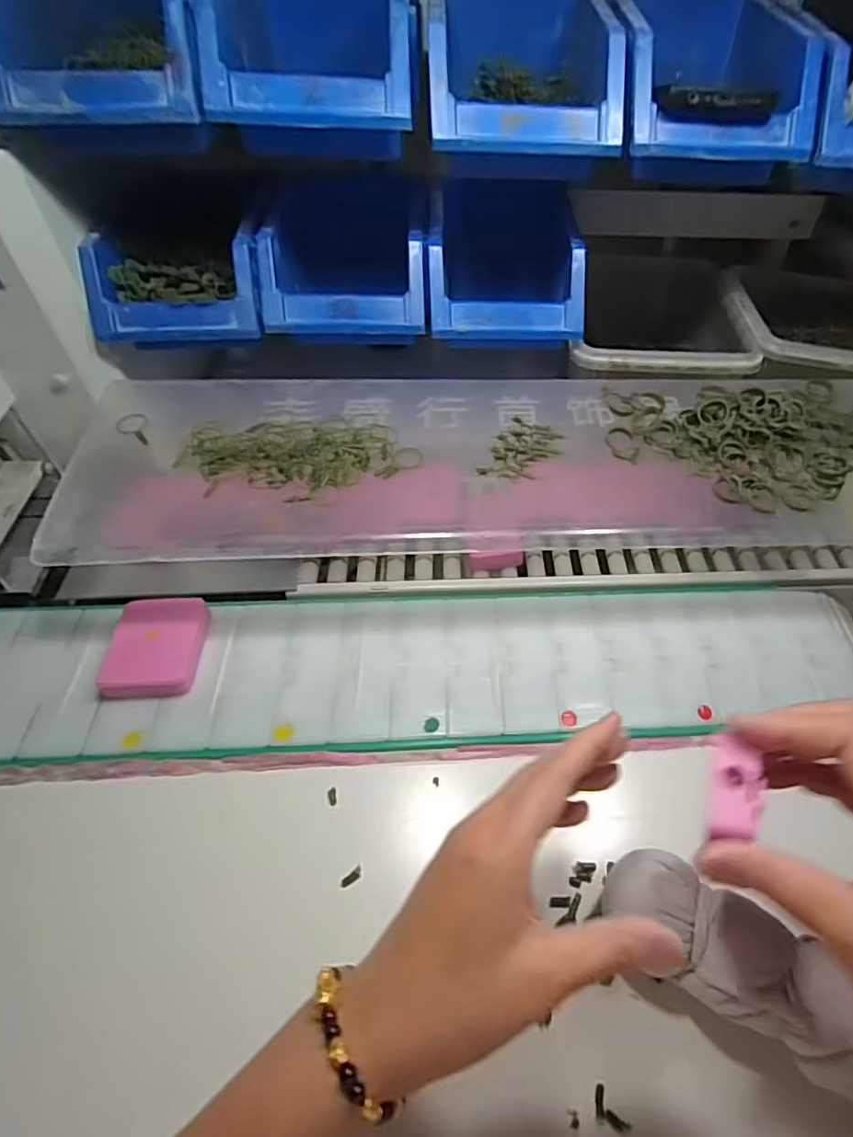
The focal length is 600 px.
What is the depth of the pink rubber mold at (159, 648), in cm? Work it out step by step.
Edges: (98, 696), (205, 601)
Physical size ≈ 9.9 cm
Apparent size = √((205 − 98)² + (696 − 601)²) = 143 px
Depth = focal length × physical size ÷ apparent size = 600 × 9.9 ÷ 143 = 41.5 cm
